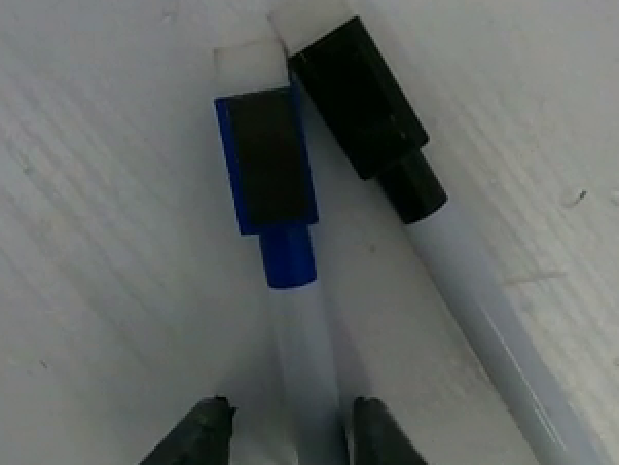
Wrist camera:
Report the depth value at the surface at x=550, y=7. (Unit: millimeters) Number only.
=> 136
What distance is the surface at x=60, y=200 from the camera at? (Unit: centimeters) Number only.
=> 14
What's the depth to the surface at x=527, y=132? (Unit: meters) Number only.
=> 0.14
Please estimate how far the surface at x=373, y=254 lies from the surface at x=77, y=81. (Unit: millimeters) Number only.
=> 59
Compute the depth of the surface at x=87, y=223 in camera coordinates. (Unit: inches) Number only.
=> 6
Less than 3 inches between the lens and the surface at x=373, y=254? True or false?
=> false
